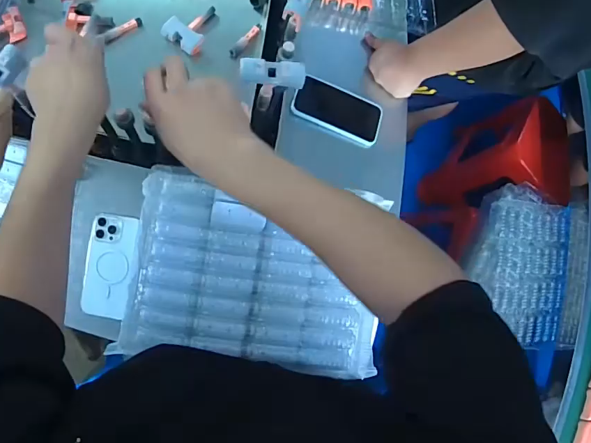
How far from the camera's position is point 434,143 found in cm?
176.4

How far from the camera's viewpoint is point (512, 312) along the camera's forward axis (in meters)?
0.969

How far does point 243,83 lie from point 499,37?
0.402 meters

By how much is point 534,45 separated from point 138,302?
27.76 inches

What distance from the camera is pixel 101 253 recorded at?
0.609 m

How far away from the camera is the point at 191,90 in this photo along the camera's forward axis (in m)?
0.371

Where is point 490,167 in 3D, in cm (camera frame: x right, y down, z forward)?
(65.0, -14.2, 129.5)

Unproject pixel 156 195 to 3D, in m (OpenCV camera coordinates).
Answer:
(-0.203, -0.037, 0.604)

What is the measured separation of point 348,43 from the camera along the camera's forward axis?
759mm

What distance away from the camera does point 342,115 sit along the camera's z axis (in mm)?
1279

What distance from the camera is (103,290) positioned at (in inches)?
23.78

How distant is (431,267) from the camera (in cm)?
35.4

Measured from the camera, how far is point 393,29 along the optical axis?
31.04 inches

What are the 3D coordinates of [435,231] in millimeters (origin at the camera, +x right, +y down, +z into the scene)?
(489, 46, 1431)

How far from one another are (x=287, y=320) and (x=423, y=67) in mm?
453
